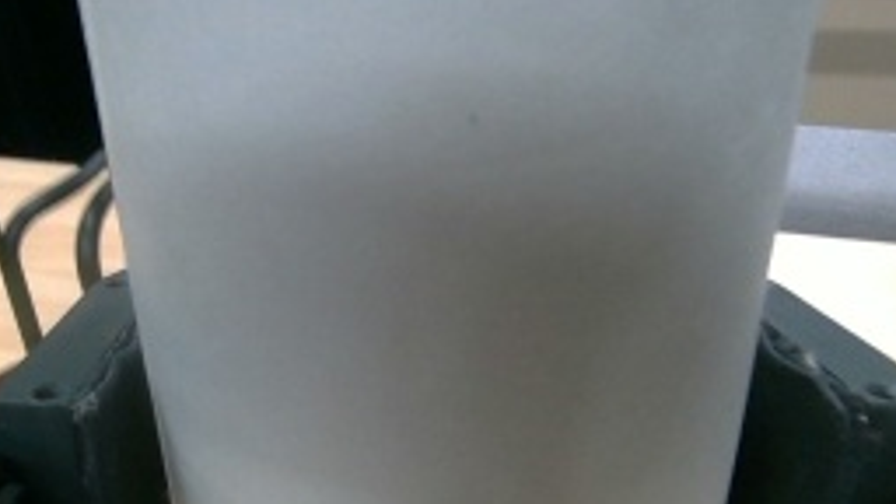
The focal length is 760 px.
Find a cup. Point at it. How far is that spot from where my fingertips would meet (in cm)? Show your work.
Where the fingertips would meet: pixel (425, 327), depth: about 11.2 cm
Cup: pixel (449, 239), depth: about 5.0 cm
Forward = object depth - fingertip depth = 5.0 - 11.2 = -6.2 cm
Right of the fingertips: about -0.3 cm
Down from the fingertips: about -1.0 cm
Straight-line distance = sqrt(forward^2 + right^2 + down^2) = sqrt((-6.2)^2 + (-0.3)^2 + (-1.0)^2) = 6.3 cm
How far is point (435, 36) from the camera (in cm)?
4.5
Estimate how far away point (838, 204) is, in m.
1.792
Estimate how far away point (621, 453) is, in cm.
6.1
